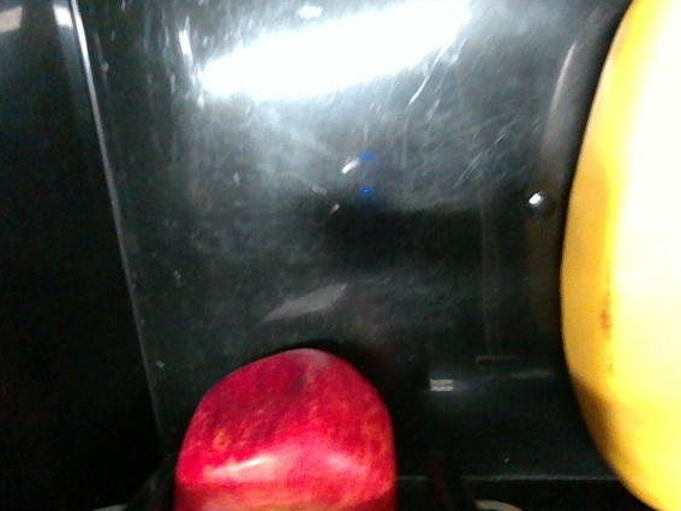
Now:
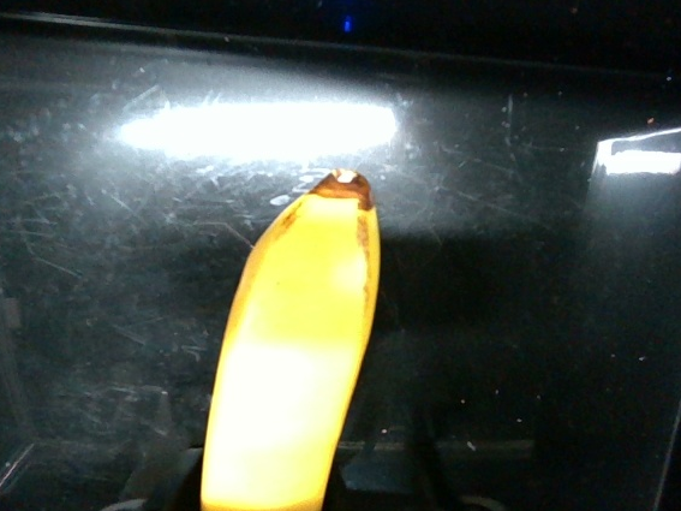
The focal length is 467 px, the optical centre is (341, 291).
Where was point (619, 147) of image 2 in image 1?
out of view
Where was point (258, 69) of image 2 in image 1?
out of view
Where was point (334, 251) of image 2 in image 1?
out of view
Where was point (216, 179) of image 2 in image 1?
out of view
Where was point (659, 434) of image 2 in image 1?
out of view
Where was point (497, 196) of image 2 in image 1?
out of view
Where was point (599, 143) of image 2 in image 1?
out of view
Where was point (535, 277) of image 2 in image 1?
out of view
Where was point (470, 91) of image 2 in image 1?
out of view
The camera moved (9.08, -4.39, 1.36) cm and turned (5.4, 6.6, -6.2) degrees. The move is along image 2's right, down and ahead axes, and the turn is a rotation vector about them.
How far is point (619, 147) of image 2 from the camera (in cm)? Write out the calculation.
Same point in image 1: out of view, so can't triangulate
Depth ≈ 13.0 cm
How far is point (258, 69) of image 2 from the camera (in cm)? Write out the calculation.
Same point in image 1: out of view, so can't triangulate
Depth ≈ 12.6 cm
